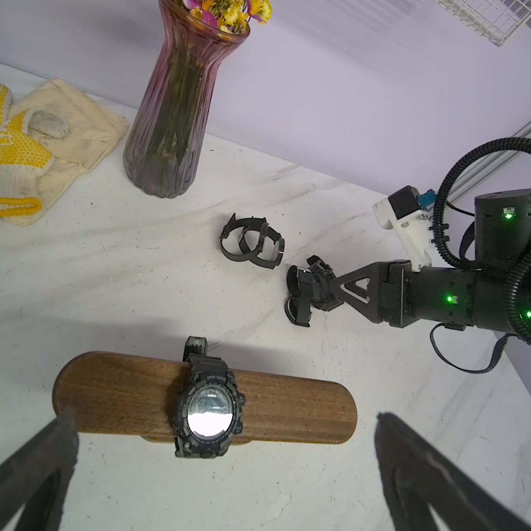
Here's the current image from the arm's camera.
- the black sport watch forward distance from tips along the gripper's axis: 8 centimetres
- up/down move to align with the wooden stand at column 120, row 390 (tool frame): down by 8 centimetres
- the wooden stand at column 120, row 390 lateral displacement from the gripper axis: left by 8 centimetres
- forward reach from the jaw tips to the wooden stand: 9 centimetres
